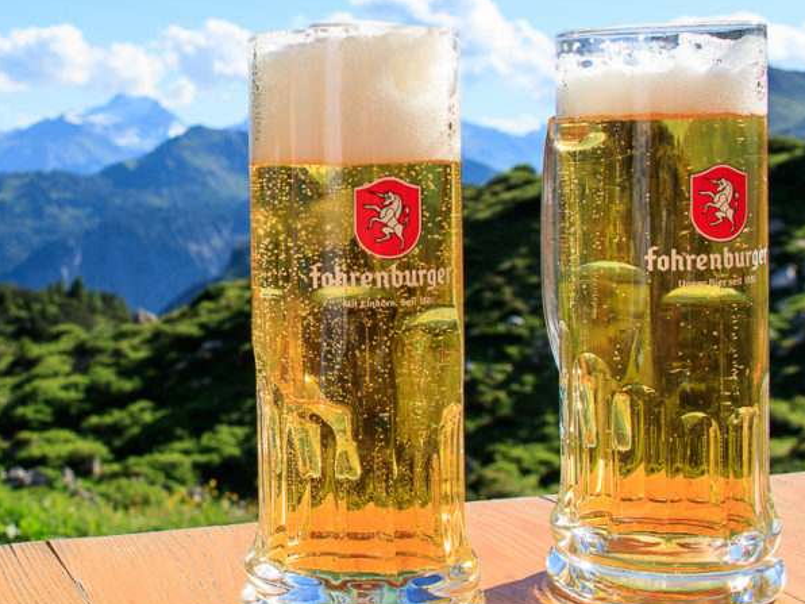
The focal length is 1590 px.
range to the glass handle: 58 centimetres
